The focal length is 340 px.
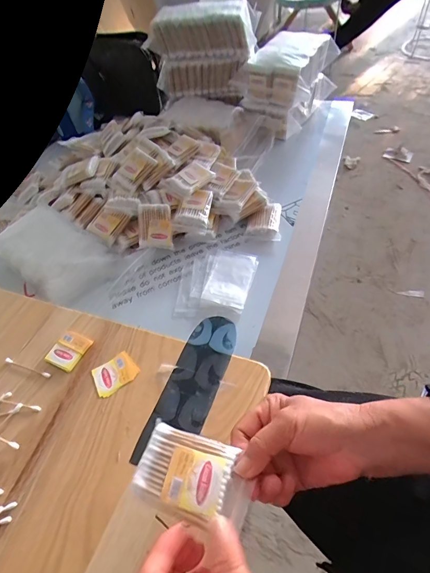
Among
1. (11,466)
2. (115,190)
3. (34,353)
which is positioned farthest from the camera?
(115,190)

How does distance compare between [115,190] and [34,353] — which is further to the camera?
[115,190]

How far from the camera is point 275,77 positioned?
70.7 centimetres

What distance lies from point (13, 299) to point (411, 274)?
108.8cm

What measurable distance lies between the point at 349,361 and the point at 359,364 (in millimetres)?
28

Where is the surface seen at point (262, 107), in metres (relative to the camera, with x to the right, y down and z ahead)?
(0.107, -0.404, 0.755)

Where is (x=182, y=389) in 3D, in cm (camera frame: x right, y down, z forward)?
(-3.8, 11.9, 39.4)

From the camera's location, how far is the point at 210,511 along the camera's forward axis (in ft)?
0.81

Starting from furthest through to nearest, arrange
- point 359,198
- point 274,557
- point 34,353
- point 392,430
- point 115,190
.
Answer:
1. point 359,198
2. point 274,557
3. point 115,190
4. point 34,353
5. point 392,430

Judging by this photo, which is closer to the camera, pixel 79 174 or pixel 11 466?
pixel 11 466

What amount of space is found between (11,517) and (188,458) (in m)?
0.20

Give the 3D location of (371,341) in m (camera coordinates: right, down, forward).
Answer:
(0.440, 0.155, 0.956)

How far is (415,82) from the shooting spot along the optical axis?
6.866 ft

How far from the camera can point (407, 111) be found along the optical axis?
5.855 feet

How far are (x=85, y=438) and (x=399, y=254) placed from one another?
111.8cm

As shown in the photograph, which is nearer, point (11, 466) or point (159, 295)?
point (11, 466)

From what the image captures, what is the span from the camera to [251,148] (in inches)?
31.42

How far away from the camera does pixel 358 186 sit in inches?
53.40

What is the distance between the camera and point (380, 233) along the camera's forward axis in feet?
4.00

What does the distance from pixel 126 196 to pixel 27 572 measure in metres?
0.52

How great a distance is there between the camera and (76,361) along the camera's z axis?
0.43m

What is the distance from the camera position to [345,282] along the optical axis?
1.11m

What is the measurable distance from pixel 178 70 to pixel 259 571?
3.552ft
